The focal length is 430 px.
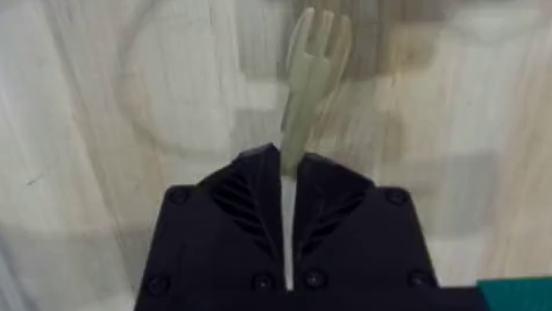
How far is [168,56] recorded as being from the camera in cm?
24.3

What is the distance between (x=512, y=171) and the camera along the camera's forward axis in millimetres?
281

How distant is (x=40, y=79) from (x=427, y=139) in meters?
0.240

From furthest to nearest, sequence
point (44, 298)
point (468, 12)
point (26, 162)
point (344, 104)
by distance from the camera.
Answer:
point (44, 298)
point (26, 162)
point (344, 104)
point (468, 12)

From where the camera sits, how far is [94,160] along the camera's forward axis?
282 millimetres

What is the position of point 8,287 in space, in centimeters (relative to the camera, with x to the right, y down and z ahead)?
(-21.2, 10.4, 34.6)

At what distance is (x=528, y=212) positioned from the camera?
0.978 feet

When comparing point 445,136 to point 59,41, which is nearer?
point 59,41

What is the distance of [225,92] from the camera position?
0.835 ft

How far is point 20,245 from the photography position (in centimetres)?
32.3

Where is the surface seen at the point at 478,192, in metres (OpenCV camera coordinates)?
(0.138, 0.025, 0.290)

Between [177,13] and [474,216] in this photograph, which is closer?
[177,13]

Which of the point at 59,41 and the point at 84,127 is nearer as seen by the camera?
the point at 59,41

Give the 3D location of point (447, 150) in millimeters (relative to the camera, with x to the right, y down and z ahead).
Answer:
(111, -3, 273)

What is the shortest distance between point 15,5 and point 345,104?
0.192m

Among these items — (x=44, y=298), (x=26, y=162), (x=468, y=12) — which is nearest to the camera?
(x=468, y=12)

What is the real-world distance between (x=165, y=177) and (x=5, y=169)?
107 millimetres

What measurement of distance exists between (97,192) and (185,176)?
6.4 centimetres

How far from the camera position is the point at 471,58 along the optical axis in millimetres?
240

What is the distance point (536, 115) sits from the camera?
25.9cm

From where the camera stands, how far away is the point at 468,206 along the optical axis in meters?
0.297

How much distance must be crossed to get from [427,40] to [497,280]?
209 mm

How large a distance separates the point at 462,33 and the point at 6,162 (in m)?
0.296
